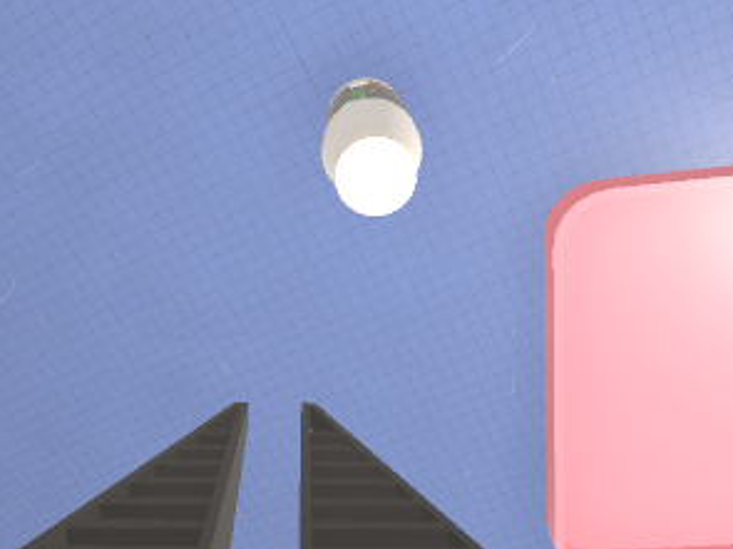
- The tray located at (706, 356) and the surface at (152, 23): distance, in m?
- About 0.396 meters.
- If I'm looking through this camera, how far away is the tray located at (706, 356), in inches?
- About 16.3 inches.
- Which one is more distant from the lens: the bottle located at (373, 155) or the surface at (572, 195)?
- The surface at (572, 195).
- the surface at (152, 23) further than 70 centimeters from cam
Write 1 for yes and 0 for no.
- 0
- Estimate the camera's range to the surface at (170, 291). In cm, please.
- About 38.8 centimeters.
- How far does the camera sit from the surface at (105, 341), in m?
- About 0.402 meters.
